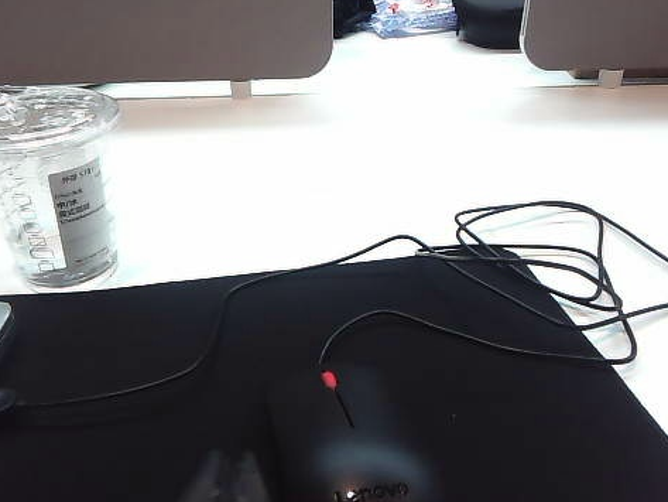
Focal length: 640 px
**Determine whether the point at (x=291, y=72) or the point at (x=44, y=109) is closer to the camera.**
The point at (x=44, y=109).

**Work out how far the point at (x=226, y=99) is from the camera's viewpoint. Roughly is fine. Spell it out.**
Sixty-eight centimetres.

**Locate the mouse with one point.**
(x=350, y=467)

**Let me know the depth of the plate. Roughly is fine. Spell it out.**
No plate in view.

